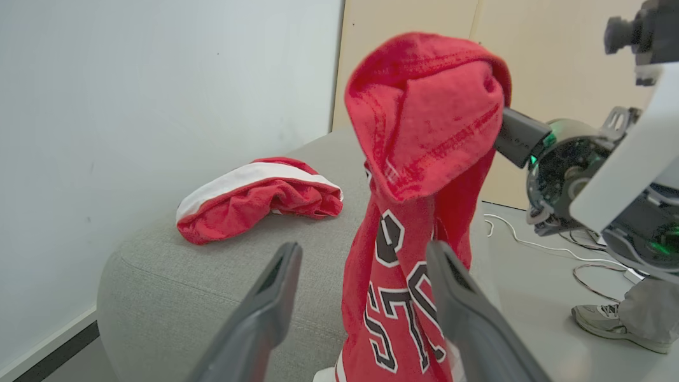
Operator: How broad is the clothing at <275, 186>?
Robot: about 79 mm
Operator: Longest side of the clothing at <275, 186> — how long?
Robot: about 212 mm
